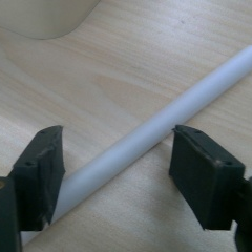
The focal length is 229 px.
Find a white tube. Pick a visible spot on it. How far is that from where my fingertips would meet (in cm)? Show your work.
Where the fingertips would meet: at (115, 139), depth ≈ 11.2 cm
White tube: at (168, 115), depth ≈ 11.5 cm
Ahead = object depth - fingertip depth = 11.5 - 11.2 = 0.3 cm
Right of the fingertips ≈ 2.7 cm
Down from the fingertips ≈ -1.2 cm
Total distance = √(ahead² + right² + down²) = √(0.3² + 2.7² + (-1.2)²) = 3.0 cm
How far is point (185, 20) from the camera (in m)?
0.148
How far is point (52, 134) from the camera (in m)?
0.085
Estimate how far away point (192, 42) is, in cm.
14.1
